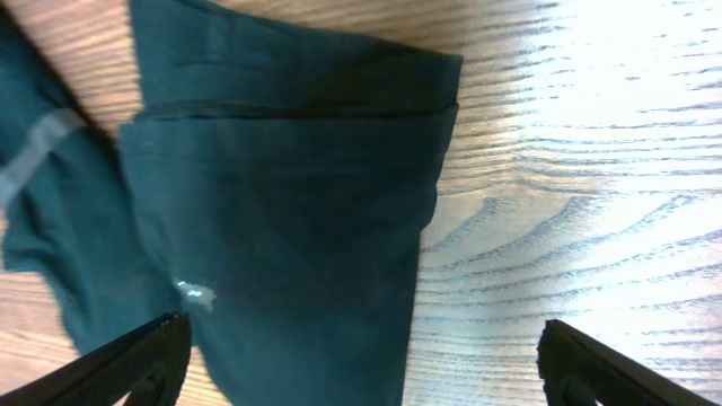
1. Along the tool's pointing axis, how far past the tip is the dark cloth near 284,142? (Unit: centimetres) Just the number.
8.4
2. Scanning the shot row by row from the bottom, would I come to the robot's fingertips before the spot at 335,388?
no
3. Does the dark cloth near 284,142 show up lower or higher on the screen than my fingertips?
higher
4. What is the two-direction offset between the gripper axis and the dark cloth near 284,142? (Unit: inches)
1.3 left; 1.0 up
